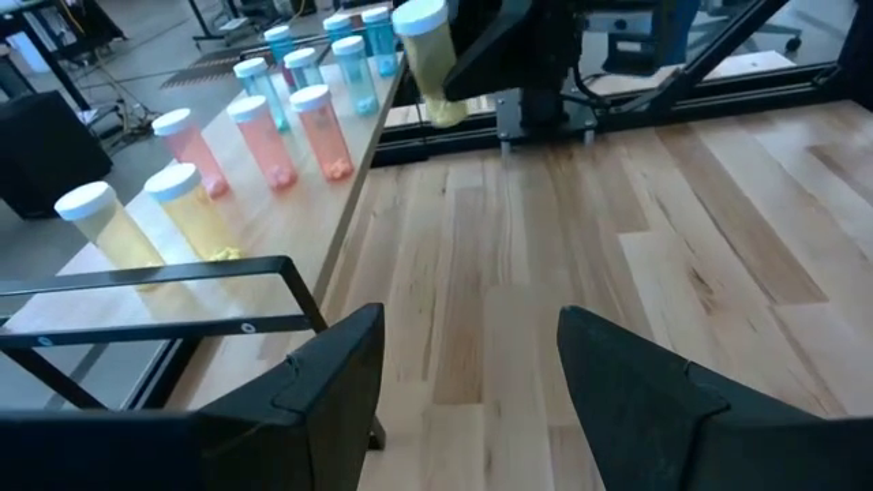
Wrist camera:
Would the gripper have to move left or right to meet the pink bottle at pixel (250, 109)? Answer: left
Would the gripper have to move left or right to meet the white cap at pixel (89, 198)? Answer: left
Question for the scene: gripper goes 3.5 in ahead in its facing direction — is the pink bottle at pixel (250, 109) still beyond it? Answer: yes
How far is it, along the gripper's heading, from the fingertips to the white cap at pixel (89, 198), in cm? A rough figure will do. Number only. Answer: 12
